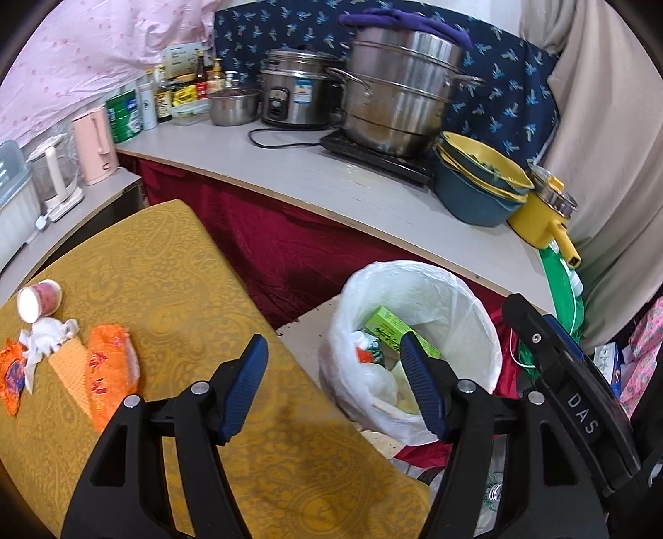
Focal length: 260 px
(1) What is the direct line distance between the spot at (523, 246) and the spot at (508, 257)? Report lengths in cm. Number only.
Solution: 11.2
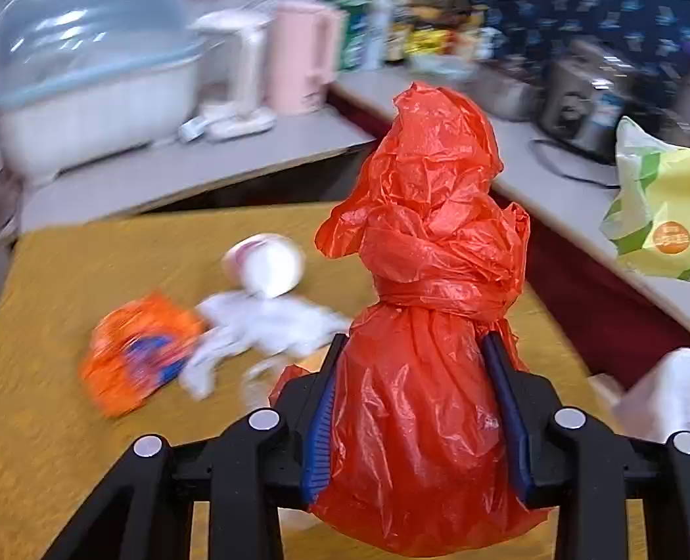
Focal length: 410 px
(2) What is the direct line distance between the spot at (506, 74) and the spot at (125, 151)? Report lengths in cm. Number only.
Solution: 83.6
